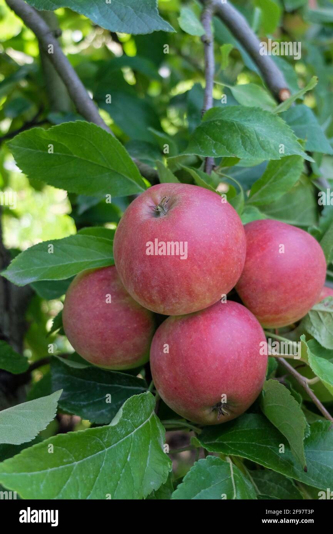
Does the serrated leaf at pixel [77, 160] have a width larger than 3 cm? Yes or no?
yes
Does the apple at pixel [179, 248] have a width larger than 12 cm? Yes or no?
no
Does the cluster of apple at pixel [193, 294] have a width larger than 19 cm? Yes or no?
no
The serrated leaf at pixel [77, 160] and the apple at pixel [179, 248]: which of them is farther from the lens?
Probably the serrated leaf.
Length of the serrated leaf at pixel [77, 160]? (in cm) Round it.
8 cm end to end.
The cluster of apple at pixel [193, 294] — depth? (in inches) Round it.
The cluster of apple at pixel [193, 294] sits about 15 in away.
